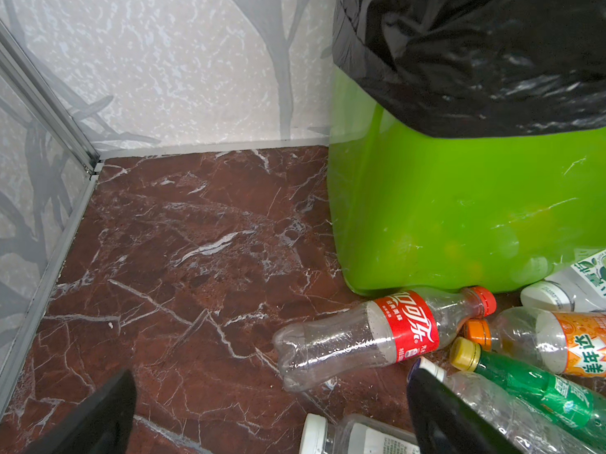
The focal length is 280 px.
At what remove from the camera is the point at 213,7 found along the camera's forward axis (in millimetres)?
358

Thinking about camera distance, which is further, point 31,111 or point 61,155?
point 61,155

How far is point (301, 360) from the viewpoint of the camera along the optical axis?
0.896 ft

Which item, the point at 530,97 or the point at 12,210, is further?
the point at 12,210

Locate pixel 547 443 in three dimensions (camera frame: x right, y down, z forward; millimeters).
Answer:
(196, 165, 249)

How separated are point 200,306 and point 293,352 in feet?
0.476

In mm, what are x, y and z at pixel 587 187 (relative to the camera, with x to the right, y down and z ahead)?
(177, -23, 196)

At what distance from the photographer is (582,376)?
29.3 cm

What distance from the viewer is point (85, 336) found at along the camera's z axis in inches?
12.66

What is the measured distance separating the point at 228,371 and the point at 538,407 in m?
0.296

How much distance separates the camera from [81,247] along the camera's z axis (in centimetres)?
38.5

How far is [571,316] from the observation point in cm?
30.0

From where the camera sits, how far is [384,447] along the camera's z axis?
0.827 ft

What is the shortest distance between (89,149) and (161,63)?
0.232 meters

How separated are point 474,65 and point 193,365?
349 mm

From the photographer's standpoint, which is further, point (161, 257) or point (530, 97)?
point (161, 257)

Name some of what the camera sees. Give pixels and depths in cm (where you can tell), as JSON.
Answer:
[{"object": "lime-green bin", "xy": [477, 206], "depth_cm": 20.5}, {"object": "red-labelled clear bottle", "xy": [361, 342]}]

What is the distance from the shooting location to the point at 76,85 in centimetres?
40.7
